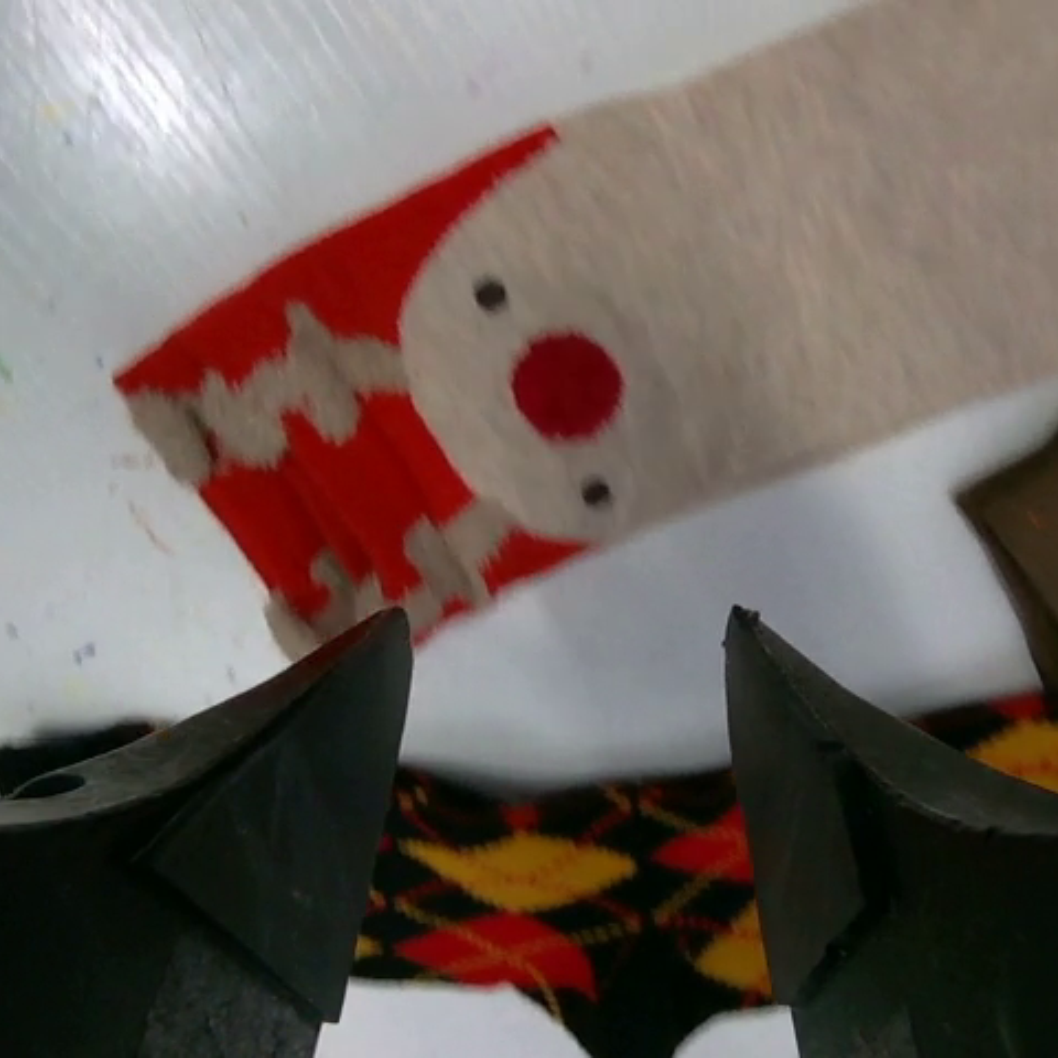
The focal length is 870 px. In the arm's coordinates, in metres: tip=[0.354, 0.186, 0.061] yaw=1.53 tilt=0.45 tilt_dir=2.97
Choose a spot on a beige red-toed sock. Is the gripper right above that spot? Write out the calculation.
Beige red-toed sock: at (799, 287)
Going straight down, the gripper lands at: (560, 538)
Error right in the picture ≈ 0.046 m
Error up in the picture ≈ 0.051 m
Picture right, in the arm's axes = (cos(yaw), sin(yaw)) = (cos(1.53), sin(1.53)) = (0.041, 0.999)
Picture up, in the arm's axes = (-sin(yaw), cos(yaw)) = (-0.999, 0.041)
Move = error right × picture right + error up × picture up = 0.046 × (0.041, 0.999) + 0.051 × (-0.999, 0.041) = (-0.049, 0.048) m
Goal = tip + move = (0.354, 0.186) + (-0.049, 0.048) = (0.305, 0.234) m
Distance to move = √((-0.049)² + 0.048²) = 0.069 m
Lined up (within 0.02 m)? 0.069 ≥ 0.02, so no
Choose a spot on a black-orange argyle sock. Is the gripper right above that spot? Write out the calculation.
Black-orange argyle sock: at (578, 871)
Going straight down, the gripper lands at: (560, 538)
Error right in the picture ≈ 0.003 m
Error up in the picture ≈ -0.096 m
Picture right, in the arm's axes = (cos(yaw), sin(yaw)) = (cos(1.53), sin(1.53)) = (0.041, 0.999)
Picture up, in the arm's axes = (-sin(yaw), cos(yaw)) = (-0.999, 0.041)
Move = error right × picture right + error up × picture up = 0.003 × (0.041, 0.999) + (-0.096) × (-0.999, 0.041) = (0.096, -0.001) m
Goal = tip + move = (0.354, 0.186) + (0.096, -0.001) = (0.450, 0.185) m
Distance to move = √(0.096² + (-0.001)²) = 0.096 m
Lined up (within 0.02 m)? 0.096 ≥ 0.02, so no
